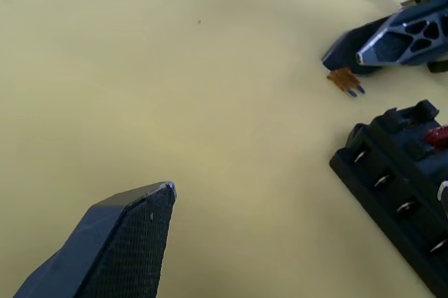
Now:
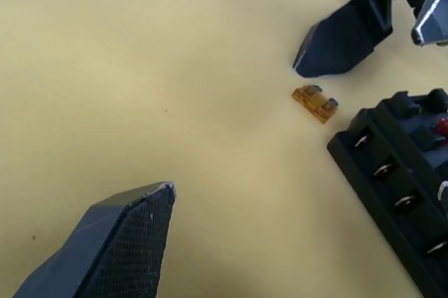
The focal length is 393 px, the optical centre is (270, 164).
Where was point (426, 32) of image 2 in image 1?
moved
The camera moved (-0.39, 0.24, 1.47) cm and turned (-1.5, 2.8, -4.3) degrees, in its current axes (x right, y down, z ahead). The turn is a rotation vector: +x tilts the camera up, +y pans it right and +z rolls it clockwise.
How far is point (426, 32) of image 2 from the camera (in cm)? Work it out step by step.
Same point in image 1: it moved, so can't triangulate
Depth ≈ 14.3 cm
